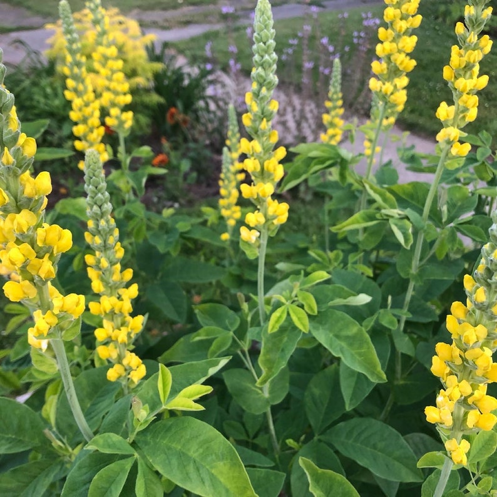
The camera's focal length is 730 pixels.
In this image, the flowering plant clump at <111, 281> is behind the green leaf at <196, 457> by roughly 13 cm.
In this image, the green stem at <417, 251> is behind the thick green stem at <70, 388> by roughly 16 cm.
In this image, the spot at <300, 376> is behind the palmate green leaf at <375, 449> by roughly 14 cm.
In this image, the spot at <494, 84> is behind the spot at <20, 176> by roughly 25 cm.
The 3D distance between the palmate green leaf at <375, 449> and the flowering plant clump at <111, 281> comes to 29 cm.
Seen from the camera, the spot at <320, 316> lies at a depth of 66 cm.
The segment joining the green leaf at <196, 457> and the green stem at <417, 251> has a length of 33 cm.
